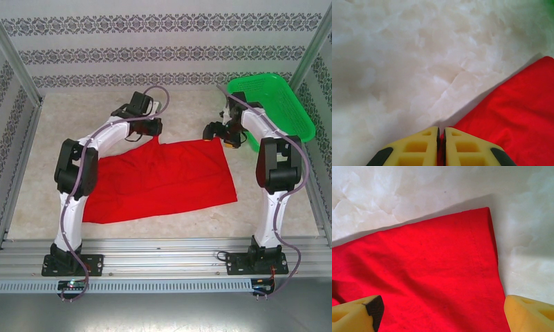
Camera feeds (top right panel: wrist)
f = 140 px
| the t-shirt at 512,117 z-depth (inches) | 8.0 |
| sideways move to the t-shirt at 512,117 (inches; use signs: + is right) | +4.2 |
